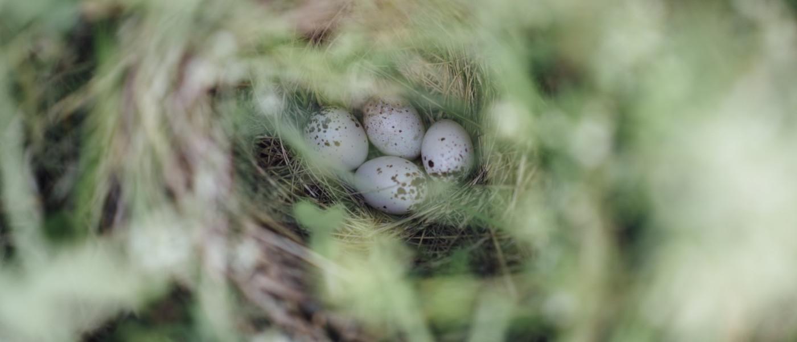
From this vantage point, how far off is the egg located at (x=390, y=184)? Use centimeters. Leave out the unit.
17.9
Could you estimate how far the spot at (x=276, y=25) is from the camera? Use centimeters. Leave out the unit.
16.4
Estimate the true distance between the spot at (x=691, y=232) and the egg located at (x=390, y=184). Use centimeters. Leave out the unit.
7.7
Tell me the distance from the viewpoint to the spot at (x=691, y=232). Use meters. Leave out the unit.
0.126
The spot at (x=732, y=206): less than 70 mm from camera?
No.
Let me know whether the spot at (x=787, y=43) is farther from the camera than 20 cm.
No.
